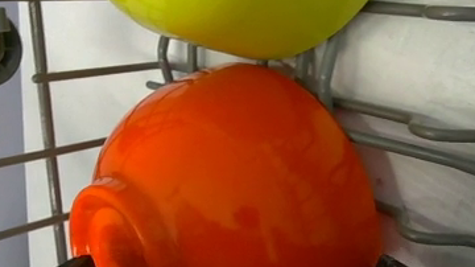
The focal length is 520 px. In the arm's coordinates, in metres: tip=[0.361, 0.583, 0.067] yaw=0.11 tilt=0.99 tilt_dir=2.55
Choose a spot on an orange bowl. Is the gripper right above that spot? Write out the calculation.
Orange bowl: at (227, 217)
Spot straight below the gripper: (231, 249)
Gap right in the picture ≈ 0.013 m
Gap up in the picture ≈ 0.017 m
Picture right, in the arm's axes = (cos(yaw), sin(yaw)) = (cos(0.11), sin(0.11)) = (0.994, 0.110)
Picture up, in the arm's axes = (-sin(yaw), cos(yaw)) = (-0.110, 0.994)
Move = gap right × picture right + gap up × picture up = 0.013 × (0.994, 0.110) + 0.017 × (-0.110, 0.994) = (0.011, 0.018) m
Goal = tip + move = (0.361, 0.583) + (0.011, 0.018) = (0.372, 0.601) m
Length of the move = √(0.011² + 0.018²) = 0.021 m
Lined up (within 0.02 m)? 0.021 ≥ 0.02, so no
